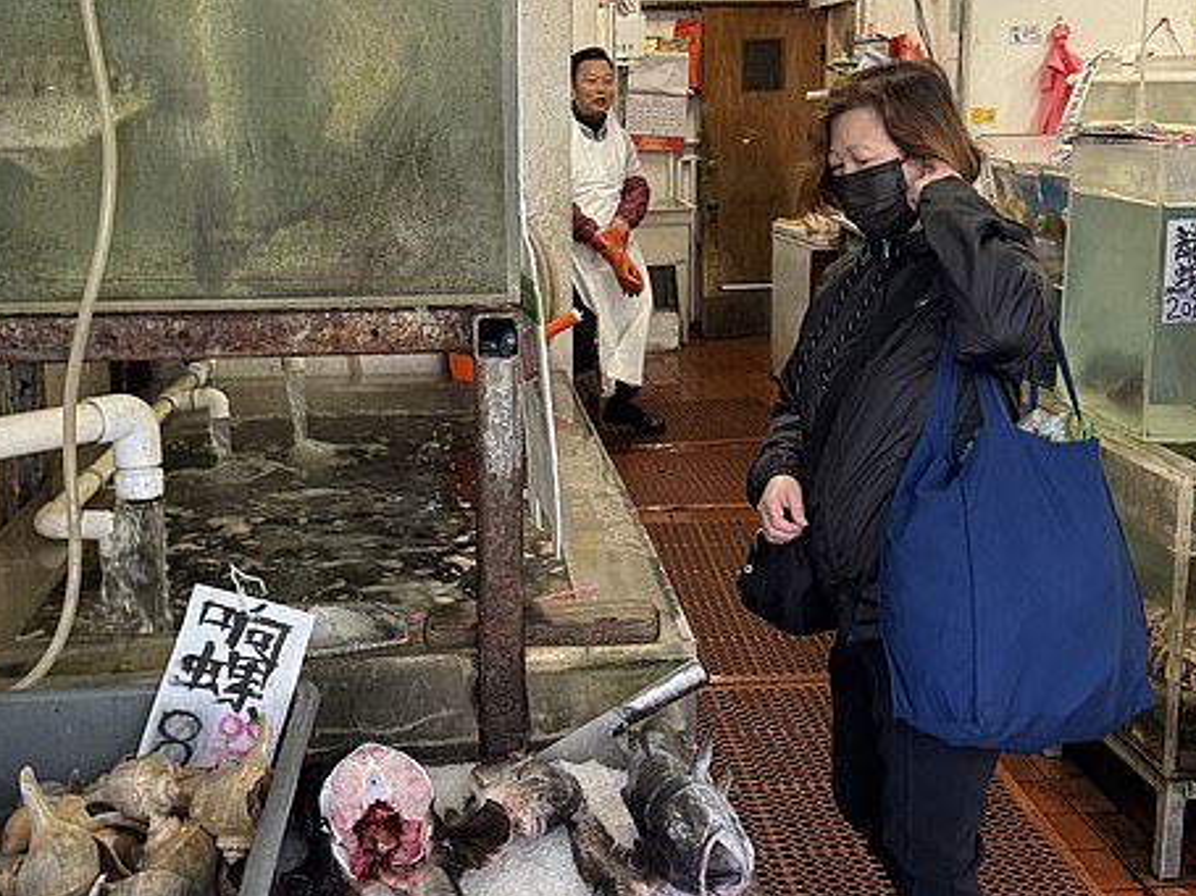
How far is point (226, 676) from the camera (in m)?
1.770
